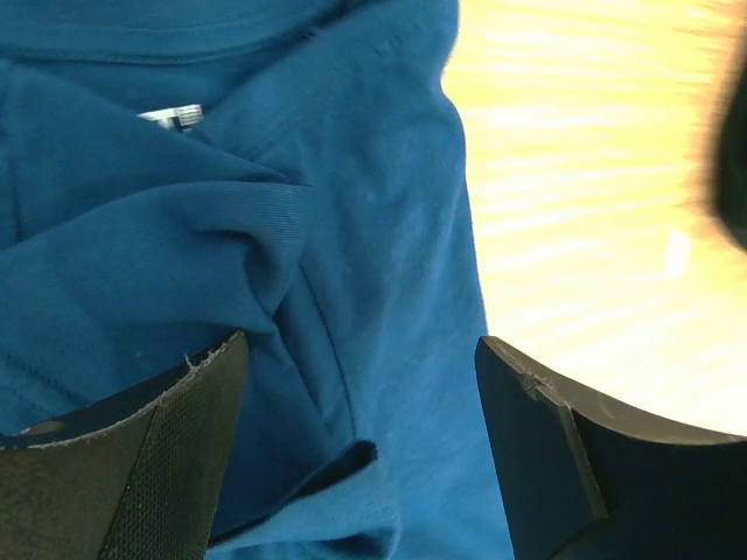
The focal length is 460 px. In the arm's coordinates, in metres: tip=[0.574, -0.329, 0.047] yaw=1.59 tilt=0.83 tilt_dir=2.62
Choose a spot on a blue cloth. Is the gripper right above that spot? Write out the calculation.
Blue cloth: at (301, 222)
Spot straight below the gripper: (343, 326)
Error right in the picture ≈ -0.016 m
Error up in the picture ≈ 0.037 m
Picture right, in the arm's axes = (cos(yaw), sin(yaw)) = (cos(1.59), sin(1.59)) = (-0.019, 1.000)
Picture up, in the arm's axes = (-sin(yaw), cos(yaw)) = (-1.000, -0.019)
Move = error right · picture right + error up · picture up = -0.016 · (-0.019, 1.000) + 0.037 · (-1.000, -0.019) = (-0.037, -0.017) m
Goal = tip + move = (0.574, -0.329) + (-0.037, -0.017) = (0.537, -0.346) m
Length of the move = √((-0.037)² + (-0.017)²) = 0.041 m
Lined up (within 0.02 m)? 0.041 ≥ 0.02, so no
